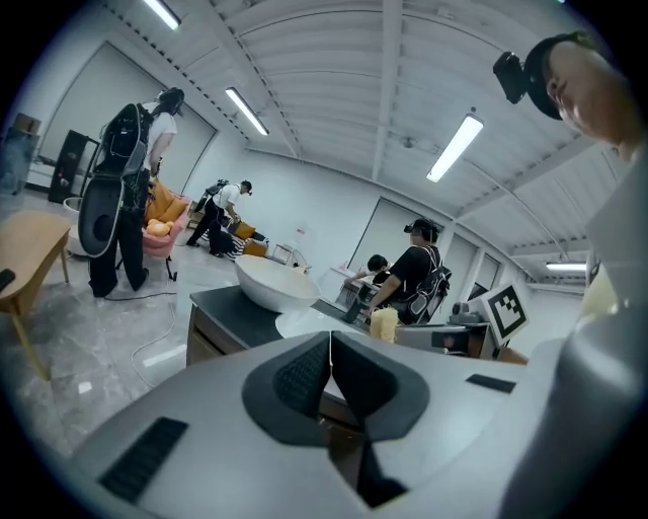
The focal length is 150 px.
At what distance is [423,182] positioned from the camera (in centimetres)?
238.3

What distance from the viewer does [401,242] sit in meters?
2.964

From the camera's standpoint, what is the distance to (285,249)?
2.940 meters

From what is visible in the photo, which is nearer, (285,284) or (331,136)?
(285,284)

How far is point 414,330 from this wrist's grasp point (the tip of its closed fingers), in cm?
12.3

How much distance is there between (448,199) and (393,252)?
153.6 cm

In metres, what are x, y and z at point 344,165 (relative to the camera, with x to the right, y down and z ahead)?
(0.379, -2.001, 3.006)

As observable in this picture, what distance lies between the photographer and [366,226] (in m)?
3.054

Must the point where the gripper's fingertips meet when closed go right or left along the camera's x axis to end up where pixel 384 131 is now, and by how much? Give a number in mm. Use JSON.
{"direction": "right", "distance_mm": 728}

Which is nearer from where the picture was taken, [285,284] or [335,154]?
[285,284]

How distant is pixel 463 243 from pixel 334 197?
301.7cm

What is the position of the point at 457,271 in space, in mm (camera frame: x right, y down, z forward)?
(2759, 279, 2671)

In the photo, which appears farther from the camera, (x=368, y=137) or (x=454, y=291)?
(x=454, y=291)

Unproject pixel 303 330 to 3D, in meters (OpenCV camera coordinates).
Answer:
(-0.068, 0.209, 0.409)

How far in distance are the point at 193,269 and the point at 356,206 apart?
3086 mm

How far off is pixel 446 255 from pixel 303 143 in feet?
12.701

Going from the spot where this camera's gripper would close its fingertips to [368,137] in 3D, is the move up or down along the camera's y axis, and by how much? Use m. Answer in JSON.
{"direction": "up", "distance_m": 1.980}

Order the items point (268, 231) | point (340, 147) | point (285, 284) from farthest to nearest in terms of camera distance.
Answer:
point (268, 231) → point (340, 147) → point (285, 284)

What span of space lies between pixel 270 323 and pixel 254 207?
383.1cm

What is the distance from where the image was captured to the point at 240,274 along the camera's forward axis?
1.228ft

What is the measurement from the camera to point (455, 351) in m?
0.132

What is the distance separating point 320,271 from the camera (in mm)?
3139

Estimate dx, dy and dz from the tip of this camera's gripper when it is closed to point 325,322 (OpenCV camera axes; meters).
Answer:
(-0.014, 0.182, 0.419)

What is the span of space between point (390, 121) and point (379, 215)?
1821 mm

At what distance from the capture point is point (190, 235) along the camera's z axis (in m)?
2.672

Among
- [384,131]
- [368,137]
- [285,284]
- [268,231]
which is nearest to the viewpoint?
[285,284]

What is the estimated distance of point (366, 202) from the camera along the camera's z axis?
308.0 centimetres
